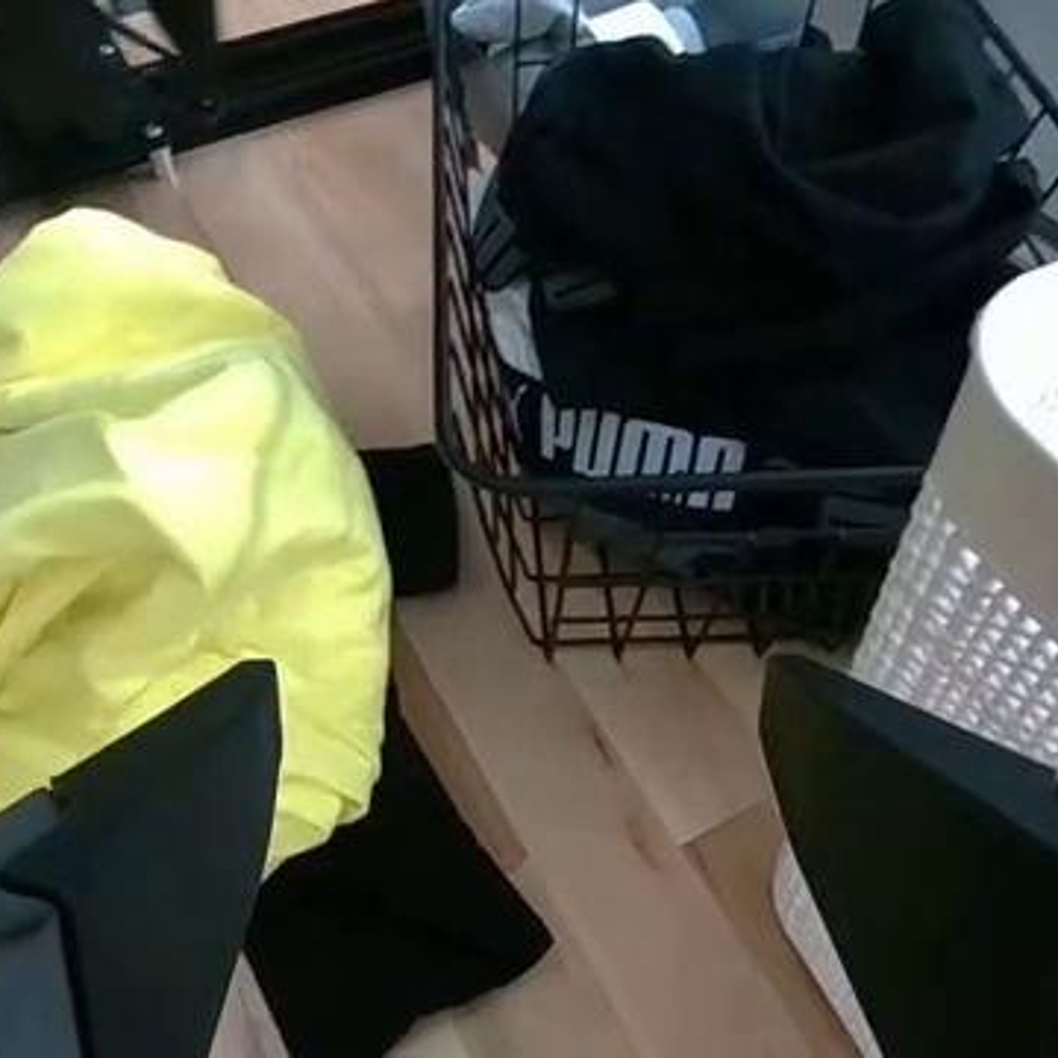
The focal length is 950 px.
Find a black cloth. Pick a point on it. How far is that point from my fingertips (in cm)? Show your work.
Where the fingertips would meet: at (538, 689), depth: about 10.9 cm
Black cloth: at (792, 204), depth: about 26.9 cm
Forward = object depth - fingertip depth = 26.9 - 10.9 = 16.0 cm
Right of the fingertips: about 8.8 cm
Down from the fingertips: about -11.1 cm
Total distance = sqrt(forward^2 + right^2 + down^2) = sqrt(16.0^2 + 8.8^2 + (-11.1)^2) = 21.4 cm
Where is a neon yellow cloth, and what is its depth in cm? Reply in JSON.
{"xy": [139, 545], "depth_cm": 27.0}
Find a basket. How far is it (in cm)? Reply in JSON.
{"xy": [615, 583], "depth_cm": 34.2}
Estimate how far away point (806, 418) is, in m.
0.300
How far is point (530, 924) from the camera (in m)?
0.283
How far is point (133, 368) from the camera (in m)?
0.346
